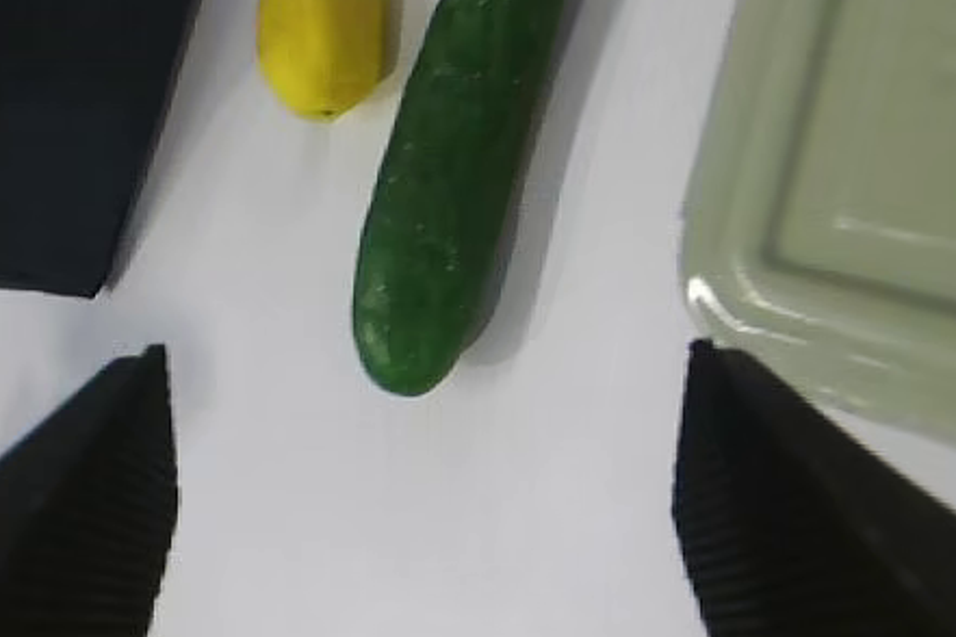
(1) how far is the lemon in front of gripper along the direction its pointing
(Unit: inches) A rough figure will do. Reply in plain English.
Solution: 11 inches more.
(2) From the tips of the fingers, how far forward along the approach axis is the green cucumber in inches? A rough figure will do. Reply in plain English.
Solution: Roughly 8 inches.
(3) For the next grasp on the lemon, shift left or shift right? Reply in plain English.
Solution: left
(4) aim check on the green cucumber, tolerance 1.6 inches
Solution: No.
